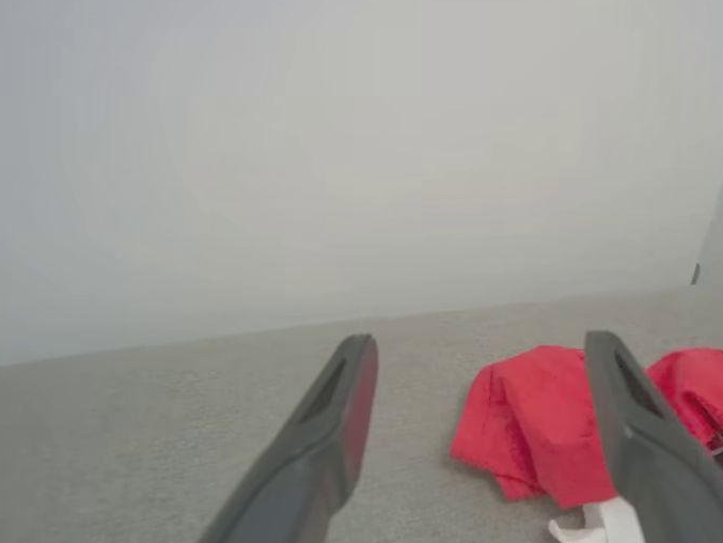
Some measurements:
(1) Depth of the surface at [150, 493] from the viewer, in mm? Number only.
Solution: 340
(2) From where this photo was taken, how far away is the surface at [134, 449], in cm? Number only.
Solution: 37.4
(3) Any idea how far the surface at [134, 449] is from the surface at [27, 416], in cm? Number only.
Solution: 9.8
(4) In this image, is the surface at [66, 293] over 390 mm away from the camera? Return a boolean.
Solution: True
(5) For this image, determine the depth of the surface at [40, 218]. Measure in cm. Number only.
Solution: 56.6
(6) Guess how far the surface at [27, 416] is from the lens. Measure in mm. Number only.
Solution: 420
